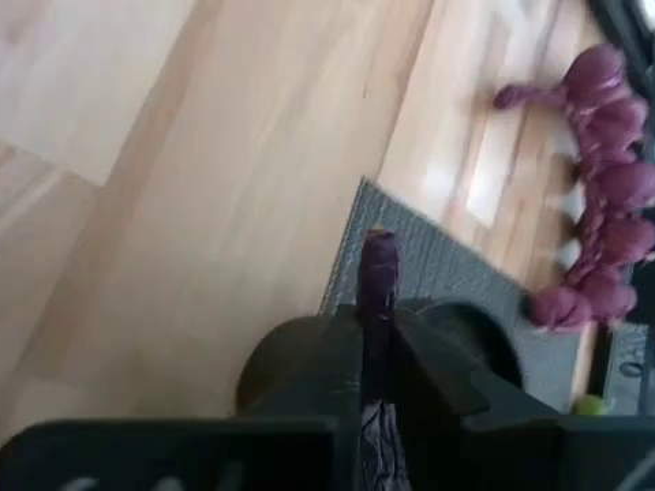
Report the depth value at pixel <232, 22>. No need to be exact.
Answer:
21 cm
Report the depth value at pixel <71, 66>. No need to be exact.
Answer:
17 cm
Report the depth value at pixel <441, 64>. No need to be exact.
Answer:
31 cm
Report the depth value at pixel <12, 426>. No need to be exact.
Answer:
16 cm
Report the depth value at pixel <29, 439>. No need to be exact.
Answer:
3 cm
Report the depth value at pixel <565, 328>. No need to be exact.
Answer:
39 cm
